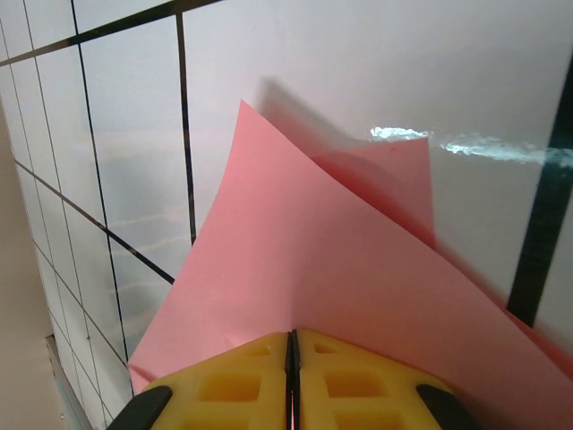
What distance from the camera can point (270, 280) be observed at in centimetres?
9.2

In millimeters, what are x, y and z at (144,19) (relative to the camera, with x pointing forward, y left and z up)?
(120, 49, 68)

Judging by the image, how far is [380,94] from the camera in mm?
64

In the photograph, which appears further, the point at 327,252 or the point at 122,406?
the point at 122,406

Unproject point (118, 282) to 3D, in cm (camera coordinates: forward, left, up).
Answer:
(21.1, 10.0, -3.8)

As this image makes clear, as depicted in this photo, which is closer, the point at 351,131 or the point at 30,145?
the point at 351,131

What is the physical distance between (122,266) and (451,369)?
18.2cm

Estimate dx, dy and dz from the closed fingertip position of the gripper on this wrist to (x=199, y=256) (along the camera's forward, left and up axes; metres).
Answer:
(0.017, 0.029, 0.023)

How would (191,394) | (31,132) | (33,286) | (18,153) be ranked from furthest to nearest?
1. (33,286)
2. (18,153)
3. (31,132)
4. (191,394)

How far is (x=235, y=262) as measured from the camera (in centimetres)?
9.9

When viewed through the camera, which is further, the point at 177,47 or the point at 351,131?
the point at 177,47

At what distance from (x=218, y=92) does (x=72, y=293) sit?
12.30 inches

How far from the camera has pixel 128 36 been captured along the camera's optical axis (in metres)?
0.132

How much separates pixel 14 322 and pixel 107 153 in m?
0.529

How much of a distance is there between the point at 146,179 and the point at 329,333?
10.3 centimetres

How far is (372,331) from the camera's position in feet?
0.244

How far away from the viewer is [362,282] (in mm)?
73

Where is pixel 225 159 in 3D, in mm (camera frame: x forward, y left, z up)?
(103, 18, 17)

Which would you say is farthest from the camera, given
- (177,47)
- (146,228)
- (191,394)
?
(146,228)

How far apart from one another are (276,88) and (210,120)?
3.0cm

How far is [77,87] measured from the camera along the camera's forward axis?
0.614 feet

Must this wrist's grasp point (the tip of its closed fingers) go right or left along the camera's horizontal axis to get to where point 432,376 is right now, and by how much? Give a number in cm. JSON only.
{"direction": "right", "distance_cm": 2.6}

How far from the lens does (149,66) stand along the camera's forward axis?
12.4cm

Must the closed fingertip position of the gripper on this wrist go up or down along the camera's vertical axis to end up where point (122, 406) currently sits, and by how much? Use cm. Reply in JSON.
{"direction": "down", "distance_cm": 11.5}

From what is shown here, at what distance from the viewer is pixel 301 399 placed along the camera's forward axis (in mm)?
61

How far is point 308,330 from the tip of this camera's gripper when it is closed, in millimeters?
10

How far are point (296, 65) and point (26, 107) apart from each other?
32.3cm
